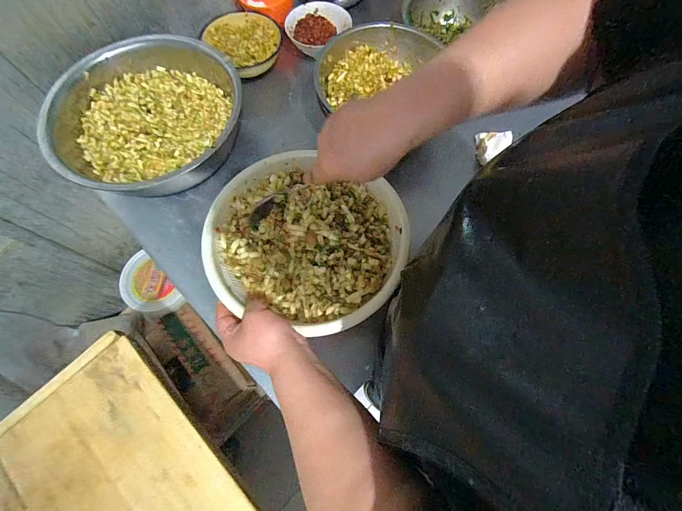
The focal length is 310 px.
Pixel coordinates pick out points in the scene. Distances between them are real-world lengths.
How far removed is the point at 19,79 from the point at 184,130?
299 millimetres

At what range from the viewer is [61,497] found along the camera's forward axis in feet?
1.61

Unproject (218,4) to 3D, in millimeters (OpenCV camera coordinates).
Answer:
(-295, -609, 758)

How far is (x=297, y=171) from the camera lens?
1.609 feet

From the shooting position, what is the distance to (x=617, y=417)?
0.25 meters

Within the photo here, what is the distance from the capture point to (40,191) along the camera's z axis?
0.75 meters

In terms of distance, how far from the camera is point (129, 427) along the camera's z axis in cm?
52.8

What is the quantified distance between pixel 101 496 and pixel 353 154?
2.105 ft

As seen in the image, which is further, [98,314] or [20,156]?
[98,314]

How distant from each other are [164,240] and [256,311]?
0.33m

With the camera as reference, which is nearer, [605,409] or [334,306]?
[605,409]

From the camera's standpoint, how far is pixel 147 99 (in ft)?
2.07

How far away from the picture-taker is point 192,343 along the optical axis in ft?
3.17

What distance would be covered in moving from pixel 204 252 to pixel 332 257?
17.1 cm

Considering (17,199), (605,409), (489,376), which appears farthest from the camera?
(17,199)

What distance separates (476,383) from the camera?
0.31m

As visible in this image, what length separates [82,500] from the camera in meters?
0.49

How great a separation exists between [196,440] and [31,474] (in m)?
0.26

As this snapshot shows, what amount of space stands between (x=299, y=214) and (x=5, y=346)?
3.411ft

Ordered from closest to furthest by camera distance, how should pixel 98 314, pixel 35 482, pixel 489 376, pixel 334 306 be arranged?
1. pixel 489 376
2. pixel 334 306
3. pixel 35 482
4. pixel 98 314

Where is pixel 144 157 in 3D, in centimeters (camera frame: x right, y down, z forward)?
(-37.6, -18.8, 59.9)

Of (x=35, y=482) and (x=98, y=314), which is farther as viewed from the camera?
(x=98, y=314)

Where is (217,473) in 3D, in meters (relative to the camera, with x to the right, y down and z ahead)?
(-0.200, 0.353, 0.507)
